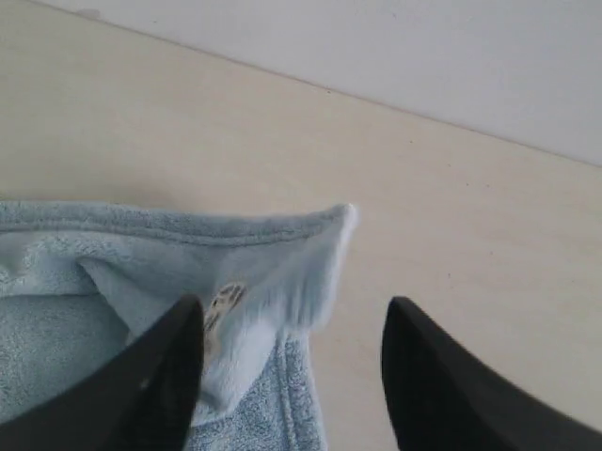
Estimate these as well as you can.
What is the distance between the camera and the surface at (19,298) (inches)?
11.0
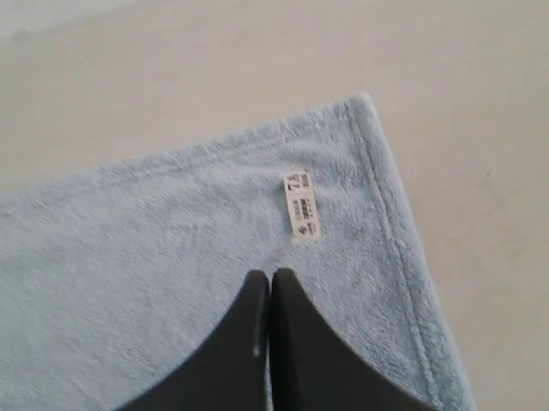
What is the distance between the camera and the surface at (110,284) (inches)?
12.4
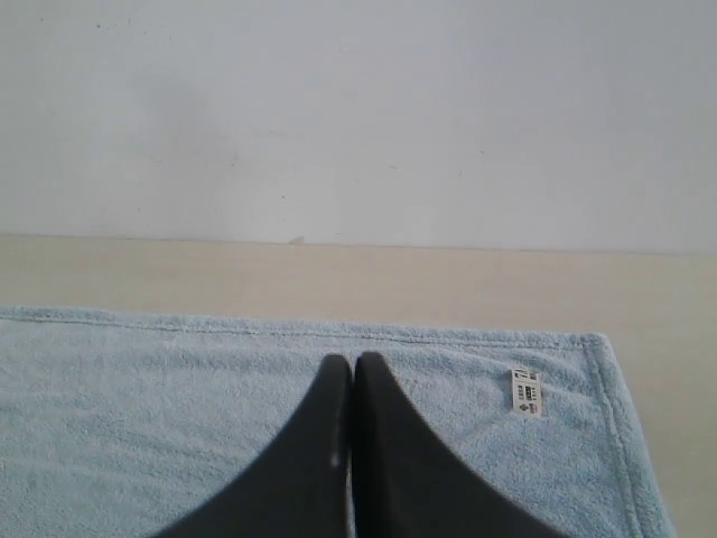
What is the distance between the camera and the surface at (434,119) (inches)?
24.0
